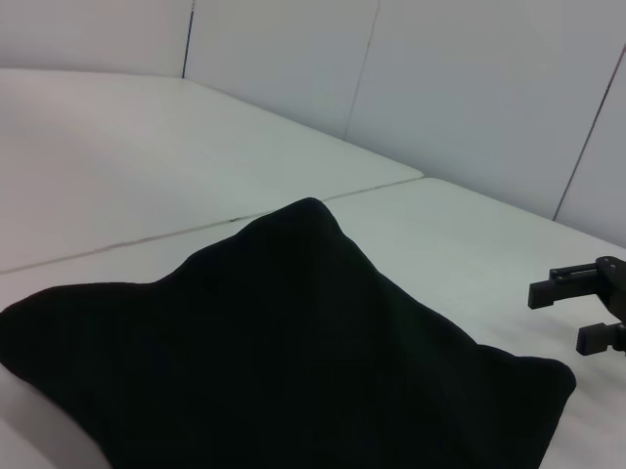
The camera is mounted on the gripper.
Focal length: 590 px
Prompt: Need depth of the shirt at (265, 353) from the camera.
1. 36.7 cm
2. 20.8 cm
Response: 1

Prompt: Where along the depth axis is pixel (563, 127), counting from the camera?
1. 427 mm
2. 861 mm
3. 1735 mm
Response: 2

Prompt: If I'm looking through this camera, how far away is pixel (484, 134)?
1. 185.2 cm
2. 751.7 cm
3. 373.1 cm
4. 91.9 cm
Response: 4

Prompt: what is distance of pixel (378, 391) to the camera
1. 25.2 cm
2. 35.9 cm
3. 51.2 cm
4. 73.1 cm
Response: 2

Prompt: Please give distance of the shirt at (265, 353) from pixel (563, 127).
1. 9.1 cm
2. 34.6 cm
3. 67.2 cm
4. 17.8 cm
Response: 3

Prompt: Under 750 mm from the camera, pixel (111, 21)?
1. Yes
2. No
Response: 2

